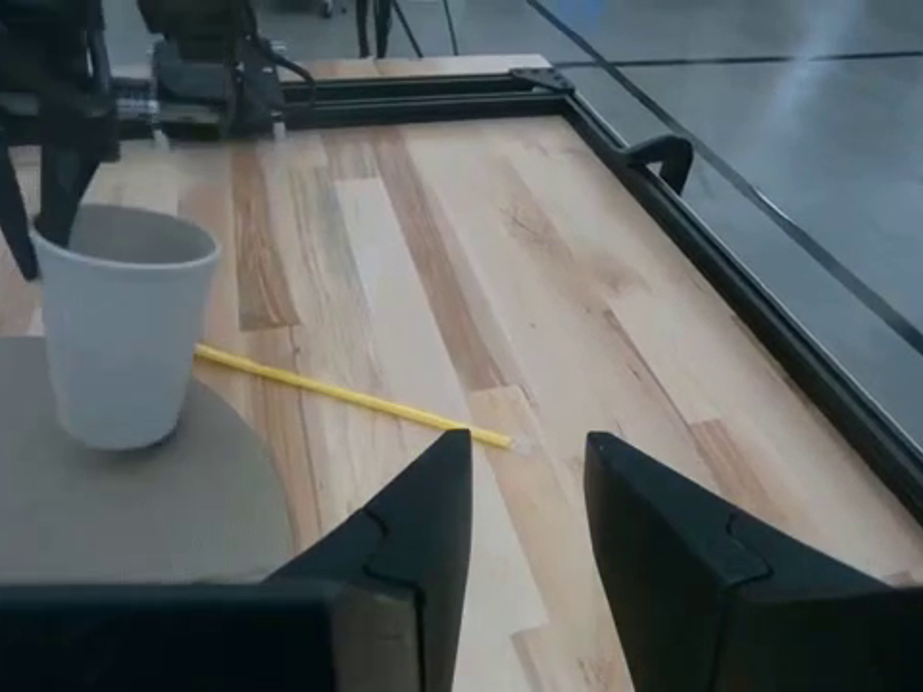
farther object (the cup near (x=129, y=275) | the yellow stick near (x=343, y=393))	the yellow stick
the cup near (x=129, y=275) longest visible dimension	12.1 cm
